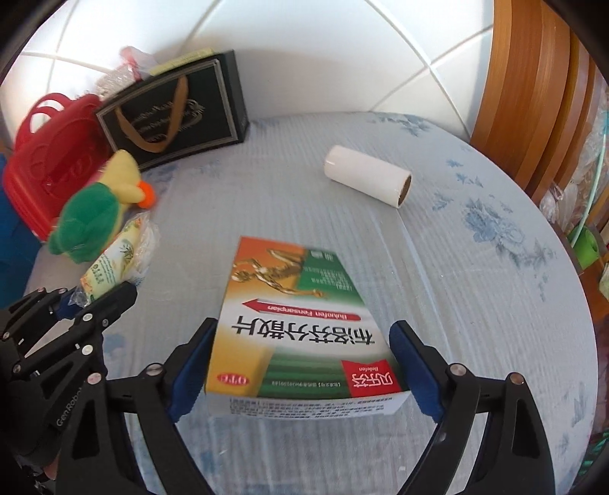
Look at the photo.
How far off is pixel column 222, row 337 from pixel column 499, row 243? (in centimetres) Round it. around 30 centimetres
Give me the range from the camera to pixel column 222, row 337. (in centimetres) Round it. around 9 centimetres
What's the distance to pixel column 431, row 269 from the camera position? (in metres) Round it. around 0.20 metres
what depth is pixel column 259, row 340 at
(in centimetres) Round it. around 9 centimetres
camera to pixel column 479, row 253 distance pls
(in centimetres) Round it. around 21 centimetres
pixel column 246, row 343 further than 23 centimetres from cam no
